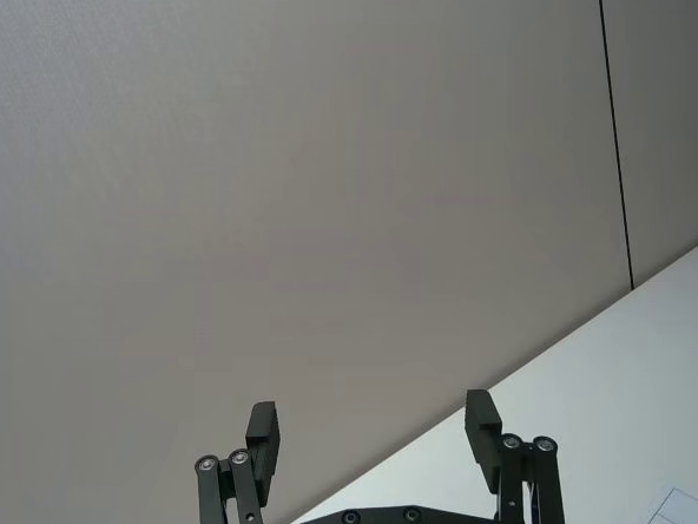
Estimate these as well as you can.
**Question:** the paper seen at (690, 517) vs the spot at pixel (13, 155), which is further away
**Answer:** The paper seen at (690, 517)

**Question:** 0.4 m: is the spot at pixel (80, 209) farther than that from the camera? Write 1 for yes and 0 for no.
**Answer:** 0

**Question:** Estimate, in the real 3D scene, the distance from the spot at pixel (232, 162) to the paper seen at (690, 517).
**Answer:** About 0.361 m

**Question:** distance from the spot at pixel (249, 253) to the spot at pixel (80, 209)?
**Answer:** About 0.102 m

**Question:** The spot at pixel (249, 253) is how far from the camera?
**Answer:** About 0.310 m

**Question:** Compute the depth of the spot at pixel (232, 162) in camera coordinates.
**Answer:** About 0.296 m

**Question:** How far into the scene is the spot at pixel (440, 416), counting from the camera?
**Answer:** About 0.417 m

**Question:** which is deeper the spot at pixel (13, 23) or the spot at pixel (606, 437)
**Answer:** The spot at pixel (606, 437)

